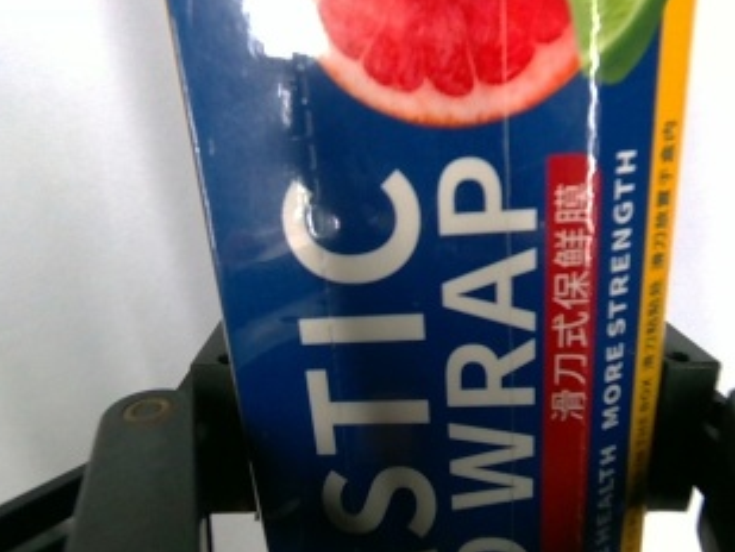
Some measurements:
1. Next, the distance between pixel (x=593, y=400) and pixel (x=448, y=519). Use inches. Round it.
around 1 in
2. Find which of pixel (x=160, y=231) and pixel (x=712, y=346) lies farther from the camera.
pixel (x=712, y=346)
3. Give the pixel coordinates of the box.
(x=438, y=286)
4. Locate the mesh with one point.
mesh not visible
